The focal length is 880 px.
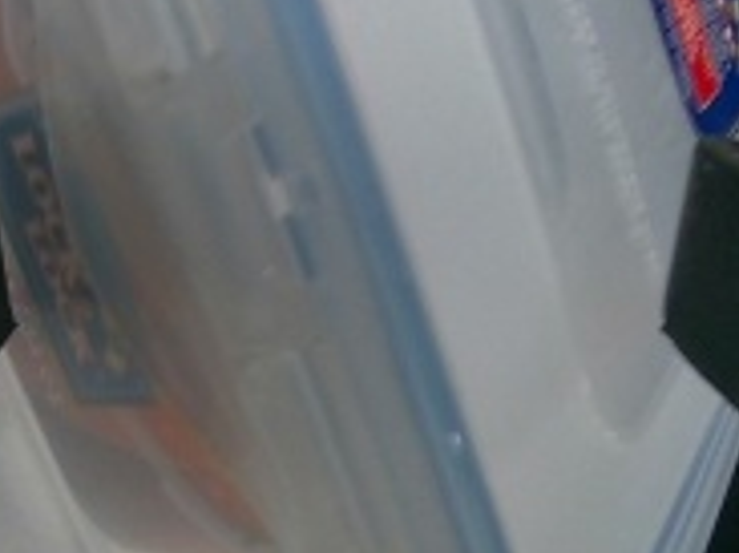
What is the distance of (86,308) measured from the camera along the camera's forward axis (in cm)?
9.2

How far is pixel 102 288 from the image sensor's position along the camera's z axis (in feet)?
0.293

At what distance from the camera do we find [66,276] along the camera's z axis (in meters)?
0.087

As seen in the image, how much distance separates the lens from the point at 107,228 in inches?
3.29

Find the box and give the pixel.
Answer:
(393,26)

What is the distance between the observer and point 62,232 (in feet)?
0.276

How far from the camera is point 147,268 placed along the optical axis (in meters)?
0.082

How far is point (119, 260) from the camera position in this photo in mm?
85
